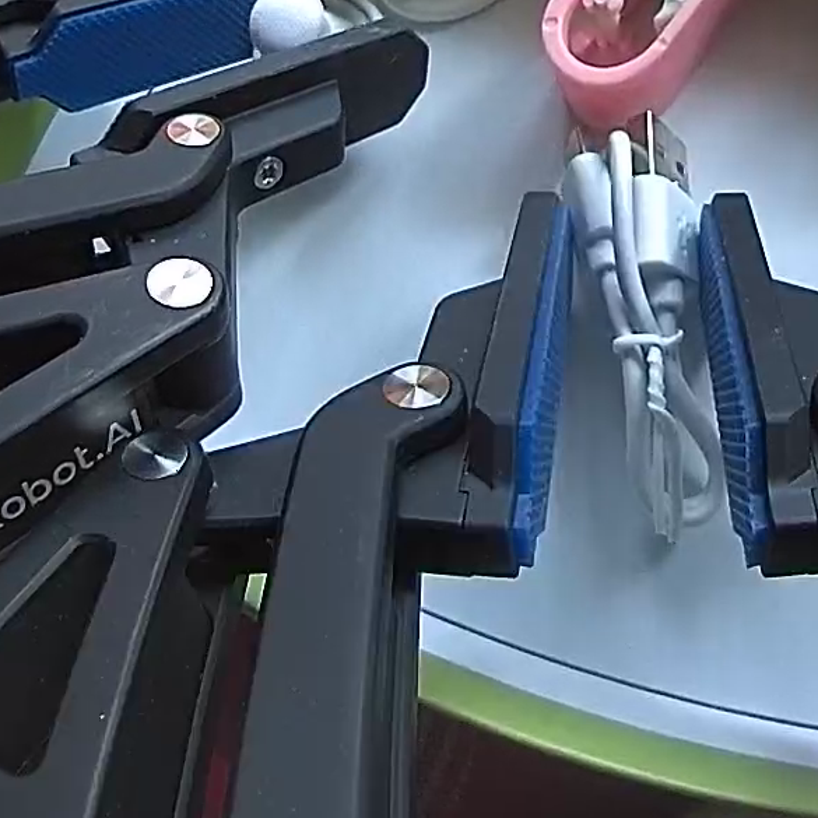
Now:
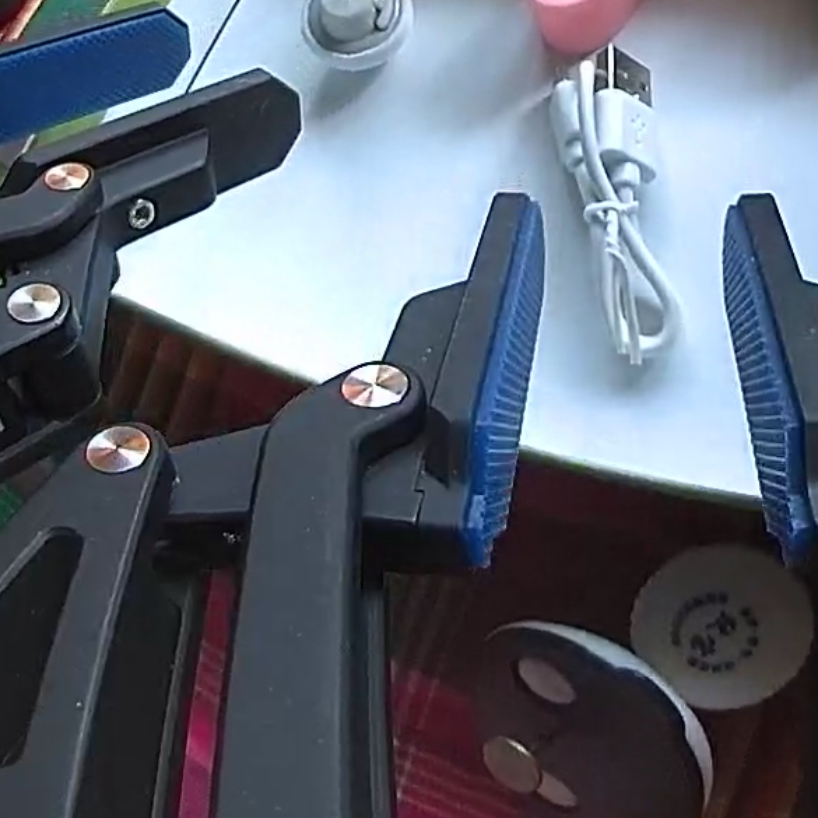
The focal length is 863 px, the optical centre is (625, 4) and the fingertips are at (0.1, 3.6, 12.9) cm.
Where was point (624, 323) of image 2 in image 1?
[666, 497]
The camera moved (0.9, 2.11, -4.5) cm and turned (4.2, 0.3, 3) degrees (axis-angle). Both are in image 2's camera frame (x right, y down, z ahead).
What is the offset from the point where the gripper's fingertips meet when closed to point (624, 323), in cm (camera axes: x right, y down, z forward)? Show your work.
In image 1: (666, 497)
Lens distortion: too large to triangulate
Depth by eye ≈ 14.1 cm
Right of the camera ≈ 0.0 cm
Down from the camera ≈ 5.5 cm
Offset = (right, down, depth) − fingertips = (0.0, 5.5, 14.1) − (0.1, 3.6, 12.9) = (-0.1, 1.9, 1.2) cm
If I closed now, would that point be between the fingertips? no
